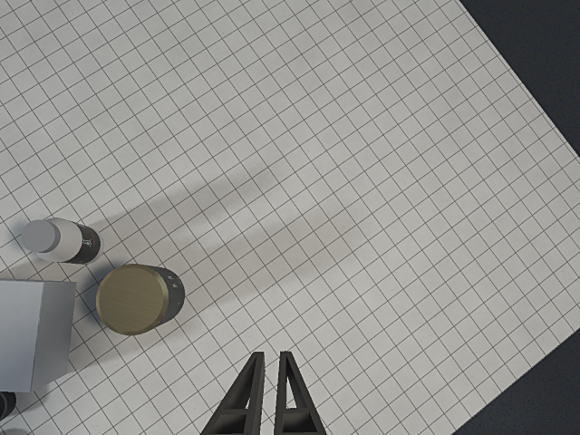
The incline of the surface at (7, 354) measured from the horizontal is 0°.
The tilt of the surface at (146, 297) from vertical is 90°.
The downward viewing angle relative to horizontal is 81°.
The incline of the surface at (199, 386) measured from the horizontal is 0°.
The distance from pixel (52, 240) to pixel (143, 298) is 10 centimetres.
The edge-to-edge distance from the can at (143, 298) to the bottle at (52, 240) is 5 centimetres.
